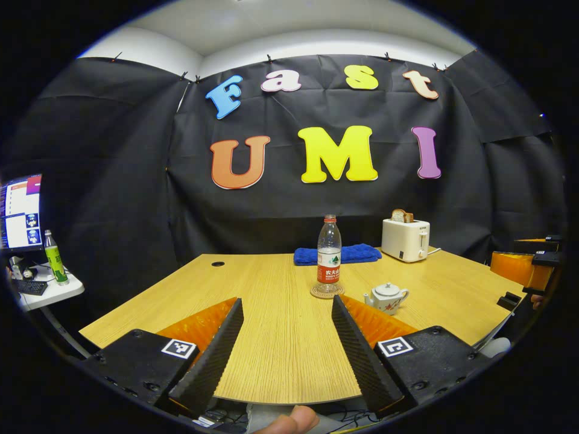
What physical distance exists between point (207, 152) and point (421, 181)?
1.008 meters

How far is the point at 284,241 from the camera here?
32.64 inches

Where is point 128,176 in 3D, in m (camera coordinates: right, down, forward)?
(-0.679, -0.197, 0.588)

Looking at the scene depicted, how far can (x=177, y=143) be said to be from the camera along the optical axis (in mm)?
797

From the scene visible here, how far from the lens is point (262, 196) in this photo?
0.810 meters

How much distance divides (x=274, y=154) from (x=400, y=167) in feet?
1.846

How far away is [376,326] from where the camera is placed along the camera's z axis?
0.094m

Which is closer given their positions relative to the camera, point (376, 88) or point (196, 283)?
point (196, 283)

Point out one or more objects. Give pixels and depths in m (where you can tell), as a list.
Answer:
- water bottle [329,253]
- table [268,361]: 0.208 m
- coaster [326,295]: 0.423 m
- teapot [386,298]: 0.282 m

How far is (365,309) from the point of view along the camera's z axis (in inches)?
4.58

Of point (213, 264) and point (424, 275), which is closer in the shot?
point (424, 275)

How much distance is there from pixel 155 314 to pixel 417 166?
106.3cm

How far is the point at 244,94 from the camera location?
0.827 m

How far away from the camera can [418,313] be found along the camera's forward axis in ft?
0.923

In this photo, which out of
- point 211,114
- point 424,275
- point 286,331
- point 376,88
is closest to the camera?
point 286,331

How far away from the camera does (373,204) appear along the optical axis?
0.763 meters

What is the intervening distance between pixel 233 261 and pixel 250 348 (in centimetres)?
49.5

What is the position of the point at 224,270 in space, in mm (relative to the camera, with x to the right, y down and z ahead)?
(-223, 207, 605)
